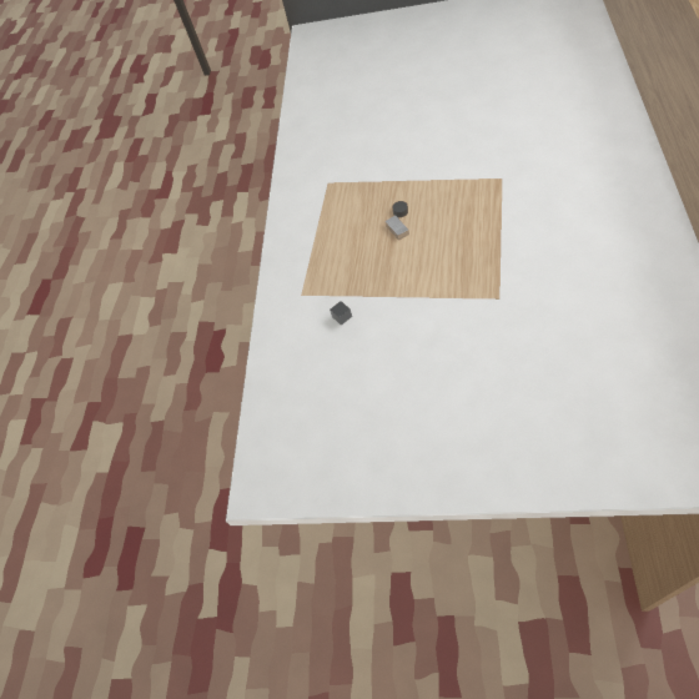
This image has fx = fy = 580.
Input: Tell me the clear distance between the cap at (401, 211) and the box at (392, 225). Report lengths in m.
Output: 0.009 meters
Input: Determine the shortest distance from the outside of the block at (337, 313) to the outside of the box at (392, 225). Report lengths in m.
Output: 0.198 meters
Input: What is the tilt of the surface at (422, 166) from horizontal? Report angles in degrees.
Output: 0°
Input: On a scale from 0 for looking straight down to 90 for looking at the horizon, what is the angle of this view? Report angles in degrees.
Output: 34°
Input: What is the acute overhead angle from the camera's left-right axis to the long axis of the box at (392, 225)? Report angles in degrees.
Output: 60°
